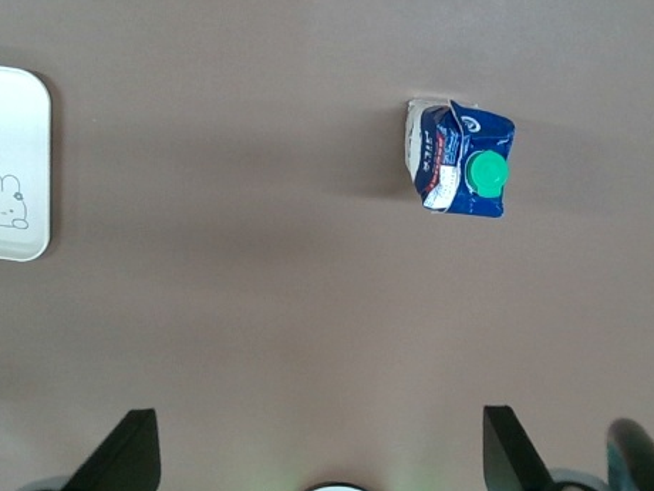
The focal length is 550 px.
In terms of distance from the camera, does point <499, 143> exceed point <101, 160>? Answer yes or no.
no
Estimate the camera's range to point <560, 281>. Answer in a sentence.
In camera coordinates, point <560, 281> has a depth of 635 mm.
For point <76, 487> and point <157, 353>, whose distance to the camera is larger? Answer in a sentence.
In this photo, of point <76, 487> and point <157, 353>, the more distant one is point <157, 353>.
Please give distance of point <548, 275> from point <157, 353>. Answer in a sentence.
Measured in 3D, the distance from point <548, 275> to point <157, 353> is 482 mm.
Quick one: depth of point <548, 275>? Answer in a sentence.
Point <548, 275> appears at a camera distance of 634 mm.
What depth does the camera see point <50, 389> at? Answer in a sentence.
As far as I can tell, point <50, 389> is 722 mm from the camera.
